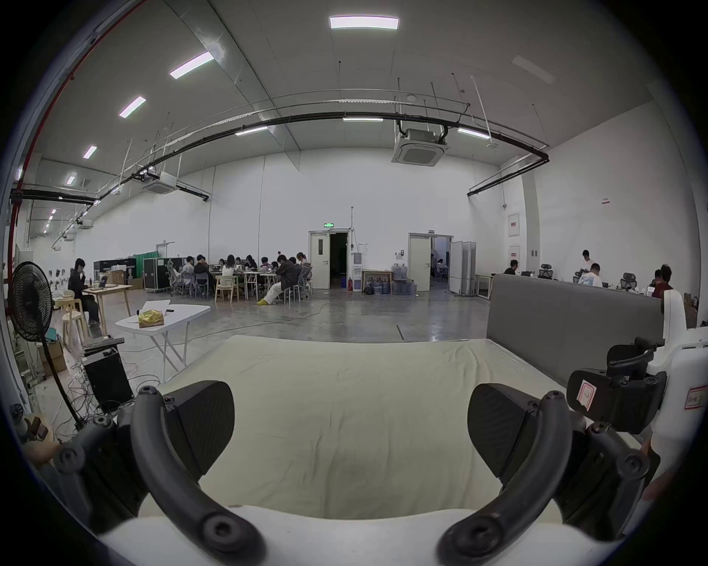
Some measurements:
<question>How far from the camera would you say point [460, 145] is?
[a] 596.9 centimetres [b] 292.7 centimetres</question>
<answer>[a]</answer>
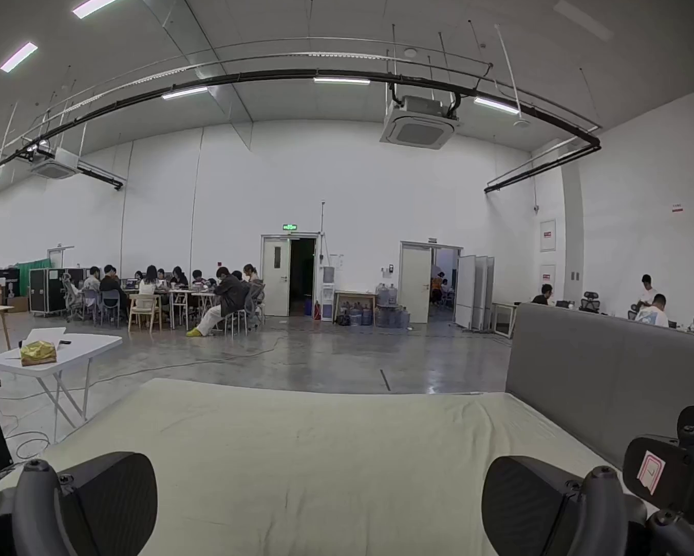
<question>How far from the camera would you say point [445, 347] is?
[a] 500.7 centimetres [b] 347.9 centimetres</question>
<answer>[a]</answer>
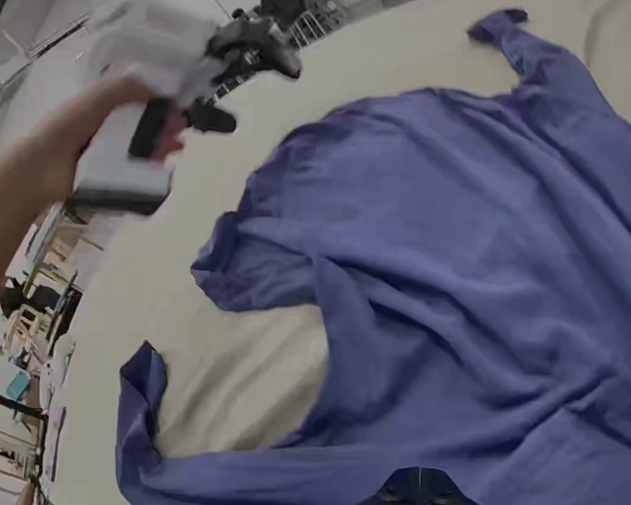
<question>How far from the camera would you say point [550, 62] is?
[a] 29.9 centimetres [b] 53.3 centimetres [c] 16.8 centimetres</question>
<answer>[a]</answer>
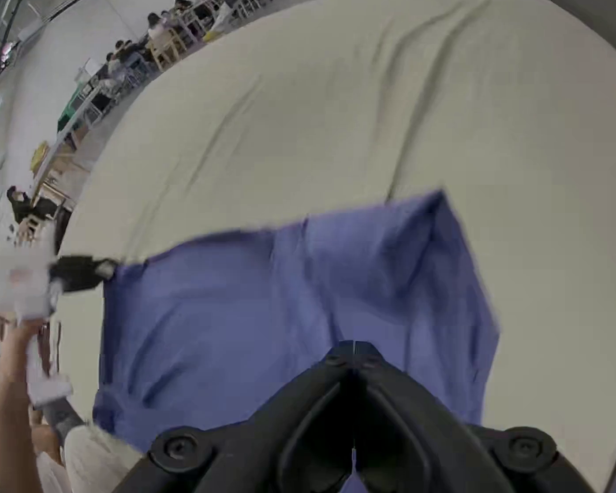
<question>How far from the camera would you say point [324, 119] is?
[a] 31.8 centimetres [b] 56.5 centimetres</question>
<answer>[a]</answer>
